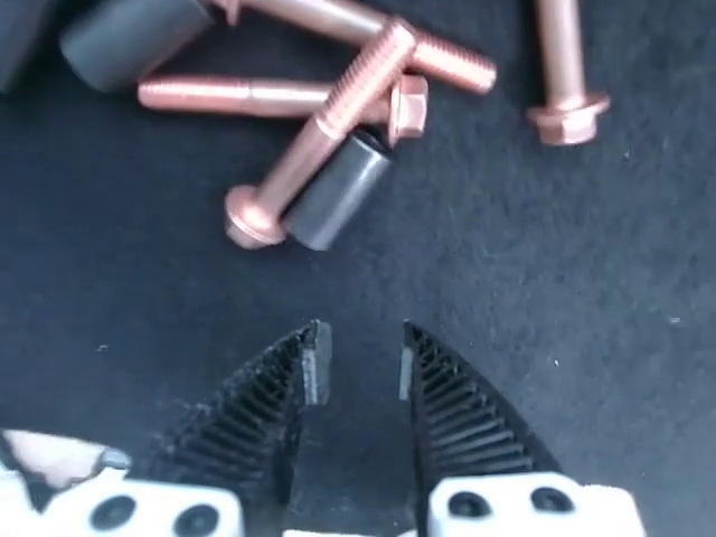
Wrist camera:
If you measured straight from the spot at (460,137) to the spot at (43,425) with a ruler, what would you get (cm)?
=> Around 22.3 centimetres
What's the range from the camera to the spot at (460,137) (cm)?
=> Around 16.2 centimetres
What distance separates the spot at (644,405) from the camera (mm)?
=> Around 206 millimetres
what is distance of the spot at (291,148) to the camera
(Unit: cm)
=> Around 16.1 centimetres
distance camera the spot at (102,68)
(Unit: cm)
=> Around 14.7 centimetres
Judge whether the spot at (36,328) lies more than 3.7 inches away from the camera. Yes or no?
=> Yes
